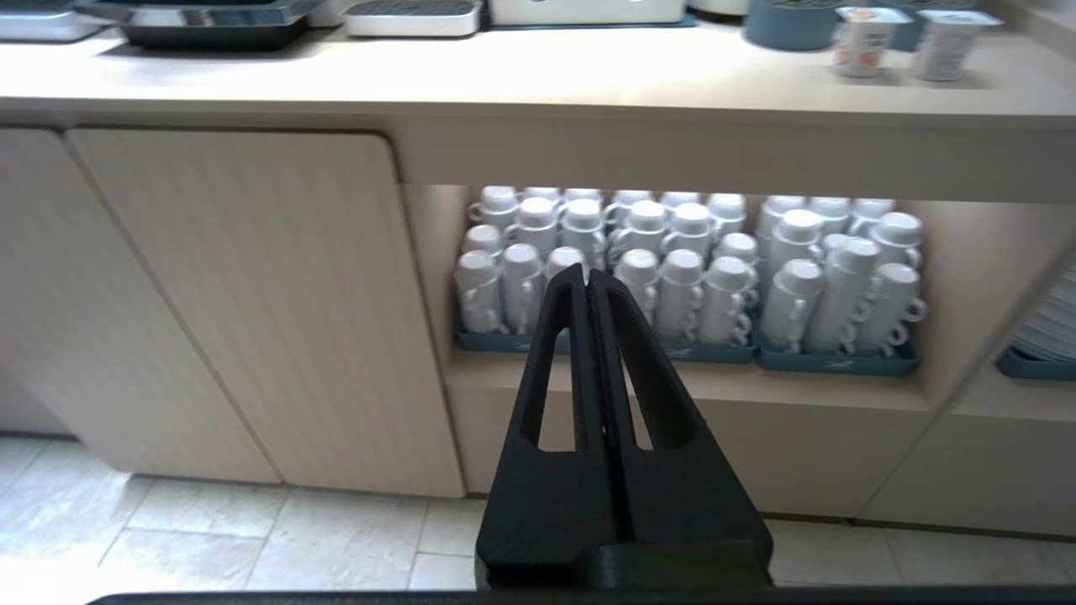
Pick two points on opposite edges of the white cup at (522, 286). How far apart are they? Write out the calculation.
Real size: about 15.5 cm
Edges: (519, 243), (526, 334)
Size in the image = sqrt((526 - 519)^2 + (334 - 243)^2) = 91 px
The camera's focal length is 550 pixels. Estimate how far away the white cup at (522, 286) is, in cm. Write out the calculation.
Distance = focal length * real size / size in the image = 550 * 15.5 / 91 = 93.7 cm
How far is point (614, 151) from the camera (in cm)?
61.2
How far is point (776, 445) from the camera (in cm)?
97.5
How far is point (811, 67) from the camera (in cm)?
65.8
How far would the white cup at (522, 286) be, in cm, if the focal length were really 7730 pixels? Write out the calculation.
Distance = focal length * real size / size in the image = 7730 * 15.5 / 91 = 1316.6 cm
